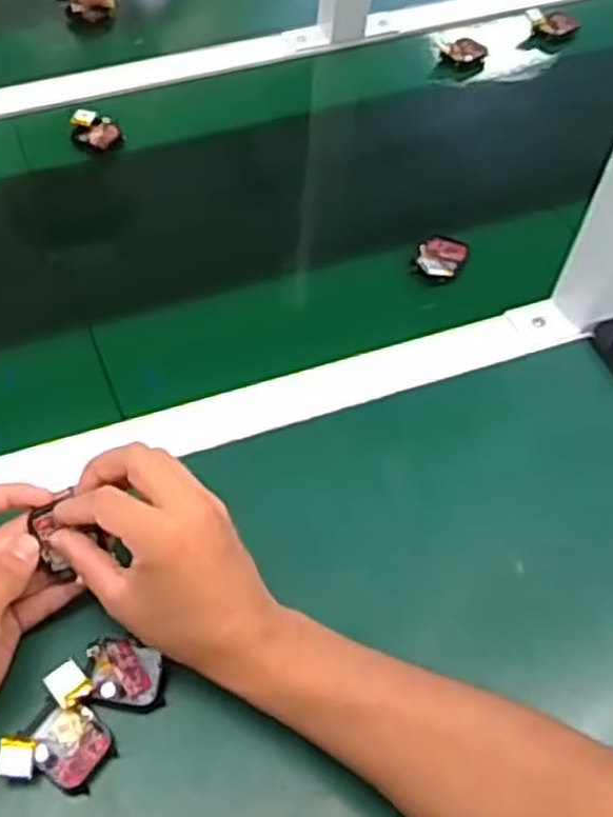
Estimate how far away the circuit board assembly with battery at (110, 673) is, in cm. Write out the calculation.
Edges: (43, 680), (162, 685)
True span ≈ 6.7 cm
Span in the image = √((162 − 43)² + (685 − 680)²) = 119 px
Focal length ≈ 840 px
Depth = focal length × true span ÷ span in the image = 840 × 6.7 ÷ 119 = 47.3 cm
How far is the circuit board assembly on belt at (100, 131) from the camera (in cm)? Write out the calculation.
Edges: (70, 135), (124, 135)
True span ≈ 5.1 cm
Span in the image = 124 − 70 = 54 px
Depth = focal length × true span ÷ span in the image = 840 × 5.1 ÷ 54 = 79.3 cm
